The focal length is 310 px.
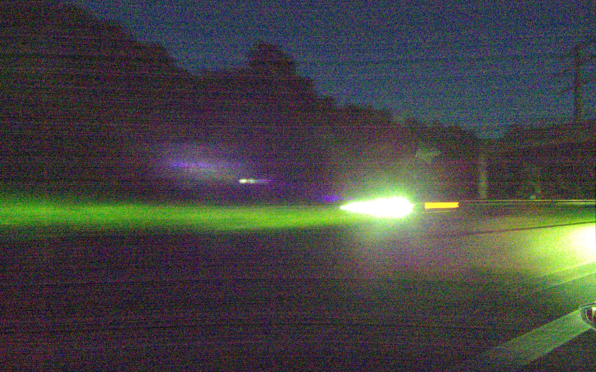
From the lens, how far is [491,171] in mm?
47471

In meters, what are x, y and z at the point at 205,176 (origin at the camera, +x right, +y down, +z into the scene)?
(-8.57, -1.02, 27.47)

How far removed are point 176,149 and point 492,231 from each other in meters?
25.2

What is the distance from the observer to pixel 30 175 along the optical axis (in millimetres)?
19073

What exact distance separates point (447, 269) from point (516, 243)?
2001 mm

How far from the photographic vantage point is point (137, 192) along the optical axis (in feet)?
74.0

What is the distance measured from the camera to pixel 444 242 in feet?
14.2

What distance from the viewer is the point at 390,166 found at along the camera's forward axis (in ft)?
115

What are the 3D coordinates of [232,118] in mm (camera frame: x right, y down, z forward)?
(-5892, -5841, 26754)

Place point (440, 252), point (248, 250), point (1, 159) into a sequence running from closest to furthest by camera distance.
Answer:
point (248, 250), point (440, 252), point (1, 159)

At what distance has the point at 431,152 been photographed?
158 feet

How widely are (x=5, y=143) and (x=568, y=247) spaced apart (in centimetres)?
2866

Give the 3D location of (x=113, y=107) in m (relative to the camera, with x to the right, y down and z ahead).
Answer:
(-15.95, -6.66, 26.08)

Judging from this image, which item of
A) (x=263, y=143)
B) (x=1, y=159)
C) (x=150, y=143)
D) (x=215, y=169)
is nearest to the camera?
(x=1, y=159)

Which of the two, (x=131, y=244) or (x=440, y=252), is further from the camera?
(x=440, y=252)

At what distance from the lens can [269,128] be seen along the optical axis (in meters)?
33.3

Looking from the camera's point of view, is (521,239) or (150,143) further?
(150,143)

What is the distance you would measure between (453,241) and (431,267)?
61 cm

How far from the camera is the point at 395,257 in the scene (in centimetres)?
382

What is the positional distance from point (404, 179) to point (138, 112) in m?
28.4

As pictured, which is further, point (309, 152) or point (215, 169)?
point (309, 152)

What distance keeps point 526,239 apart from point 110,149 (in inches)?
1156

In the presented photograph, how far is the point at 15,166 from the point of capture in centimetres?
2032
